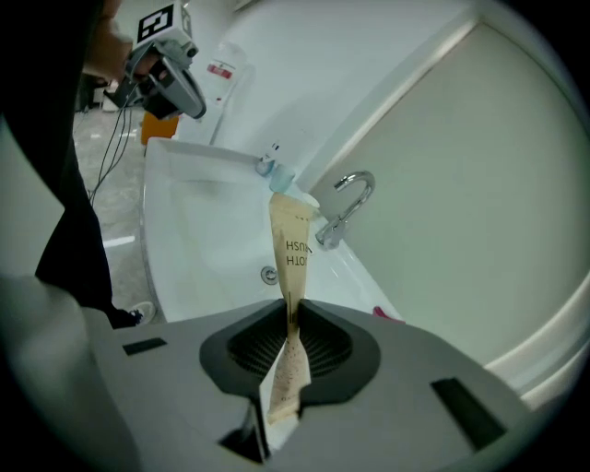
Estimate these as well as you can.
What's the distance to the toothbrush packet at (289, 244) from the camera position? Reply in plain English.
Roughly 11.1 centimetres from the viewpoint.

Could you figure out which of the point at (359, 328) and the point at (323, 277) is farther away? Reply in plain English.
The point at (323, 277), I'd say.

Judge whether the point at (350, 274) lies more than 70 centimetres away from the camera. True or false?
false

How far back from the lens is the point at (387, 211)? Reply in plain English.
That's 52.3 centimetres.

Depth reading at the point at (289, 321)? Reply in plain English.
10.2 centimetres.

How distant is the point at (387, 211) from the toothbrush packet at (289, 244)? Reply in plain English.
~58.1 centimetres

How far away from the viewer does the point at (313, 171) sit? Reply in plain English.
Depth: 59.3 centimetres.

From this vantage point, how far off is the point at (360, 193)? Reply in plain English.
Looks like 57.4 centimetres.

